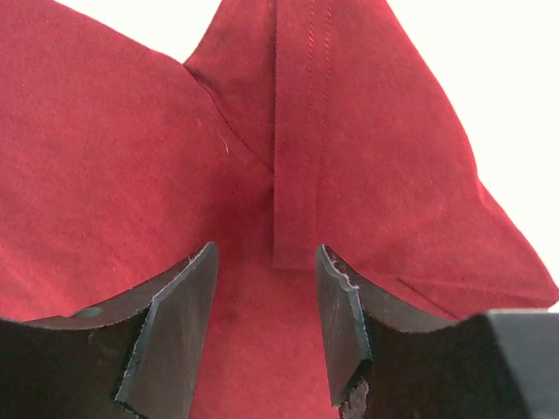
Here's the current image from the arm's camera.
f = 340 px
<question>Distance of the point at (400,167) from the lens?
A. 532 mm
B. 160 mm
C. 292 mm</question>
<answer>B</answer>
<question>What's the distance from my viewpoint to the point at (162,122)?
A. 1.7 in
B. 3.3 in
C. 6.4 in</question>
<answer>C</answer>
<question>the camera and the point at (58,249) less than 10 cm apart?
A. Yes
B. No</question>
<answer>B</answer>
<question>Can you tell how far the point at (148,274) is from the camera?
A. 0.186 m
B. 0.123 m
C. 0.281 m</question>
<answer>A</answer>
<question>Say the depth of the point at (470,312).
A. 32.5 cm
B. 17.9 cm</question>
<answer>B</answer>
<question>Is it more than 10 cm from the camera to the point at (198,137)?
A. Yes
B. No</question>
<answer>A</answer>
